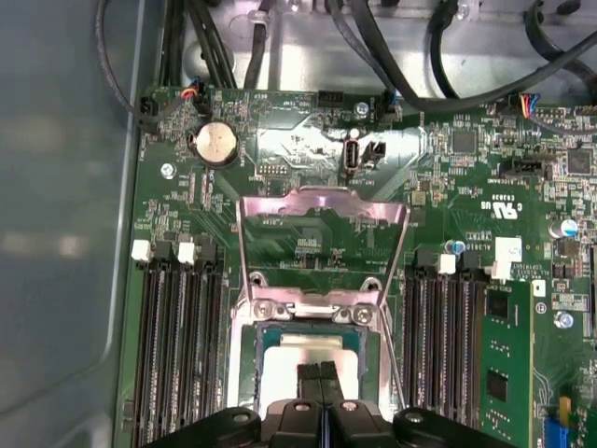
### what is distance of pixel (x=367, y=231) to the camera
Approximately 18.0 centimeters.

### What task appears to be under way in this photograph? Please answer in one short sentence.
The gripper appears to be installing or removing a processor at its socket.

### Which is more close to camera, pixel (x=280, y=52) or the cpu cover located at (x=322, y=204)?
The cpu cover located at (x=322, y=204).

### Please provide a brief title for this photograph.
Robotic Gripper Above a Motherboard Processor Socket

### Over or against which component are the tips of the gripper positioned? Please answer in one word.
Processor

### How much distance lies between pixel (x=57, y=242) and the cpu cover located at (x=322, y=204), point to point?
Straight line: 10.9 centimeters.

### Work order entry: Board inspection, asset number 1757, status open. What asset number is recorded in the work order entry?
Asset number 1757

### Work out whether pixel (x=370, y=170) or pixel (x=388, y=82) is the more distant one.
pixel (x=370, y=170)

